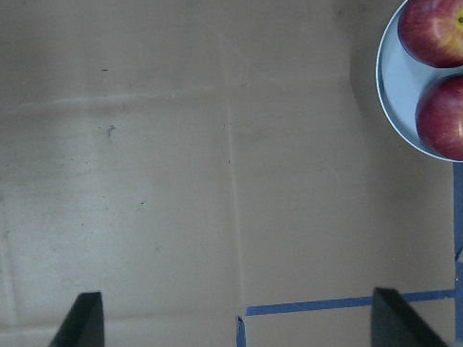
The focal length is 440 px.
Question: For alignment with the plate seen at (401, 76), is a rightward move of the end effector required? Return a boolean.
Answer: true

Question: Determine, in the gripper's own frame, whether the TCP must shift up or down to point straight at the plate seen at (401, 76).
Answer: up

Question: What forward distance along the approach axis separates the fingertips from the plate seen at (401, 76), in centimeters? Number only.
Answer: 28.8

